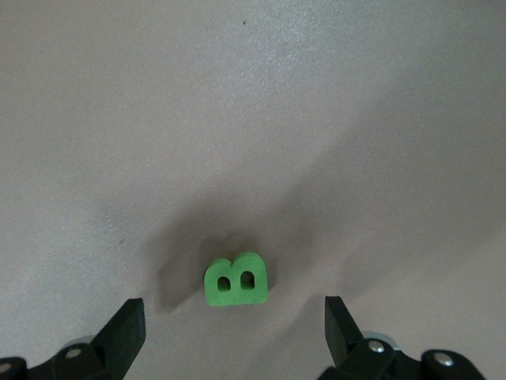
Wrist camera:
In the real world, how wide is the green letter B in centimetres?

3.1 cm.

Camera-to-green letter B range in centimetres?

15.6 cm.

